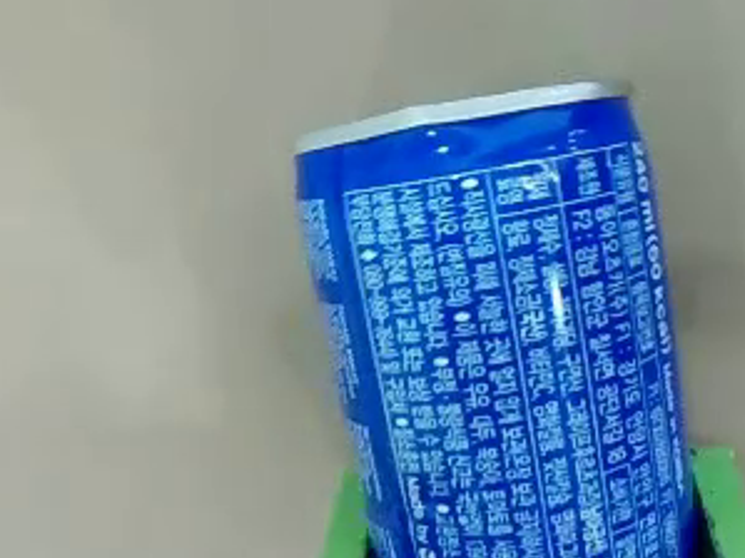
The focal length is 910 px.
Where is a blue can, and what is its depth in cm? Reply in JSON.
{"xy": [482, 232], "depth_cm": 10.0}
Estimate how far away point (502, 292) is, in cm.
10.1
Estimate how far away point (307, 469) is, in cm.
15.8
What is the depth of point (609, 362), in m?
0.104
